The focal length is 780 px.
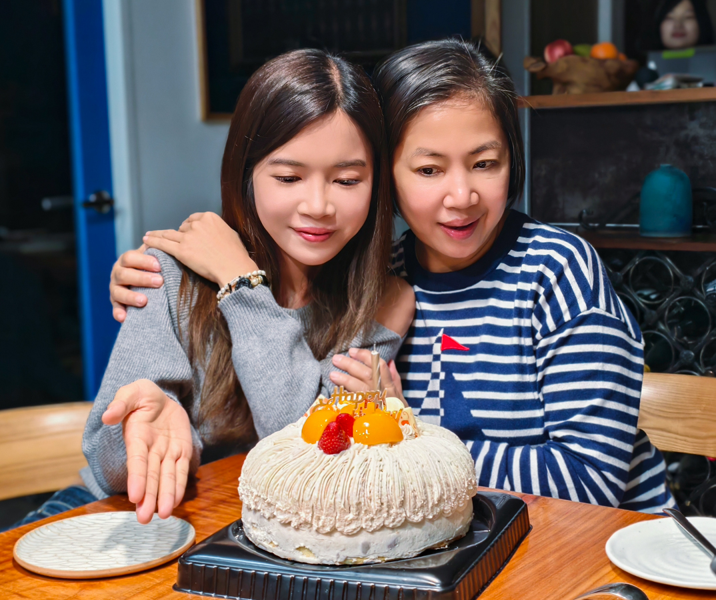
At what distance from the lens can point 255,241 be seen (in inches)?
49.5

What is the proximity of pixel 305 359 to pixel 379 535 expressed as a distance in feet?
1.52

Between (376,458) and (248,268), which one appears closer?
(376,458)

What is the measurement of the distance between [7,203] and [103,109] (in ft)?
4.53

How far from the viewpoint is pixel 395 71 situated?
4.04ft

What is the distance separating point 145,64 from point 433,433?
8.34 ft

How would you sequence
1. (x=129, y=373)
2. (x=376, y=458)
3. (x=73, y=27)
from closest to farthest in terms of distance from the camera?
1. (x=376, y=458)
2. (x=129, y=373)
3. (x=73, y=27)

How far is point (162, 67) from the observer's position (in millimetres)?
3059

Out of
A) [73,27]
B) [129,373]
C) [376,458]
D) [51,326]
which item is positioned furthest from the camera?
[51,326]

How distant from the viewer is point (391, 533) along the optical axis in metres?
0.75

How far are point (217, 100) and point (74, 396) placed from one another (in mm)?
1512

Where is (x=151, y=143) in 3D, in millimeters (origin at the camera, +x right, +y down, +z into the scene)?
(-810, -616, 3053)

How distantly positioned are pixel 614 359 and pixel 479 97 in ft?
1.44

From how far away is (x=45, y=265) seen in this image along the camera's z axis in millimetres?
4020

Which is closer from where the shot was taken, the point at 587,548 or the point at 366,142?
the point at 587,548

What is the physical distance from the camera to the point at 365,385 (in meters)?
1.12

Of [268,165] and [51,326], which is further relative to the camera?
[51,326]

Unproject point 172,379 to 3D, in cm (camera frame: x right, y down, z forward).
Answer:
(-27, 12, 114)

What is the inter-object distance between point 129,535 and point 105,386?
10.6 inches

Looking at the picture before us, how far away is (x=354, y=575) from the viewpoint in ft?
2.38

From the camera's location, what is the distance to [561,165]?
174 cm

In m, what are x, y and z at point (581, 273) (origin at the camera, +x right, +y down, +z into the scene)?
(0.34, -0.04, 1.19)

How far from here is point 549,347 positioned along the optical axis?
118 cm
